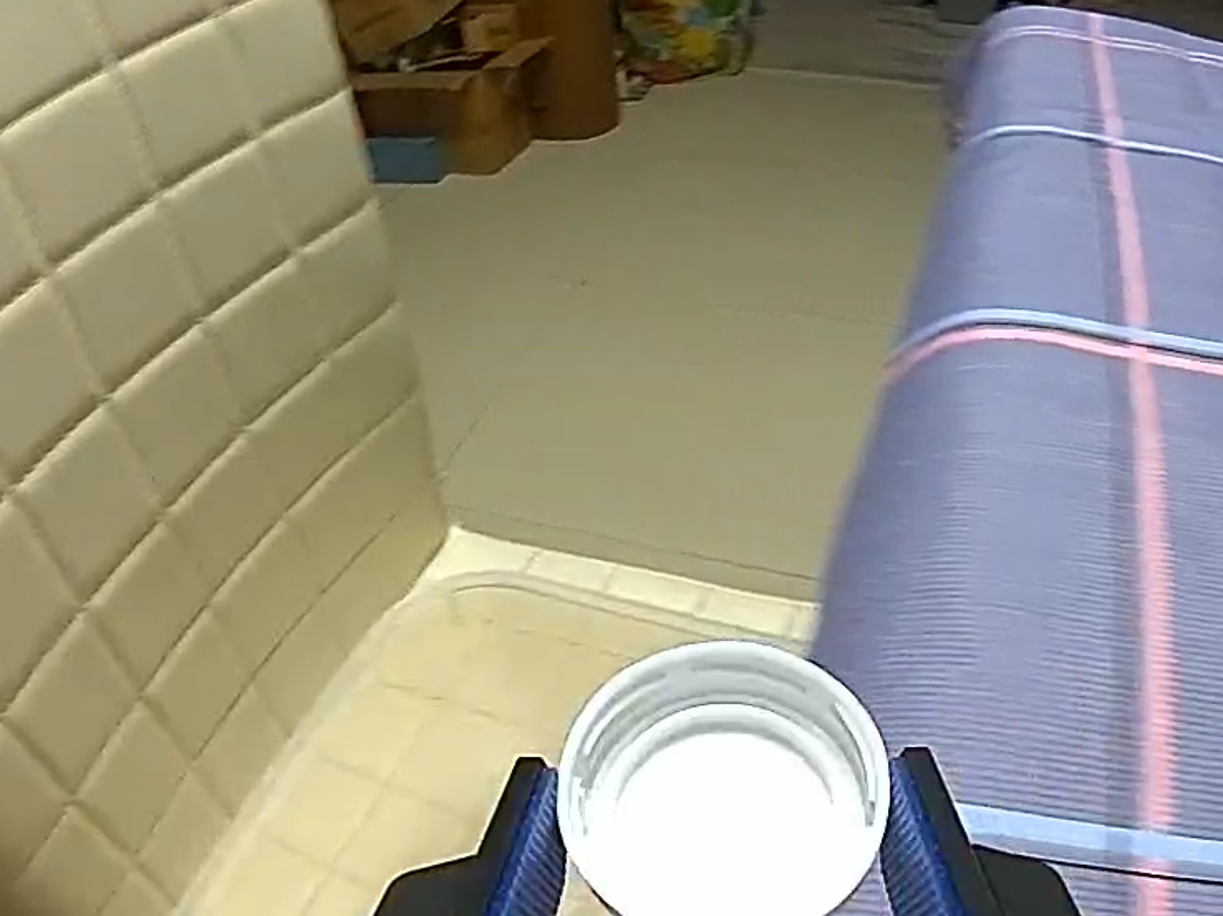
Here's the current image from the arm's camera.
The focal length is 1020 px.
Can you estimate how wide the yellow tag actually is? not in this picture
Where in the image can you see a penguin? not in the image
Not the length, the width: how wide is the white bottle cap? approximately 4.1 cm
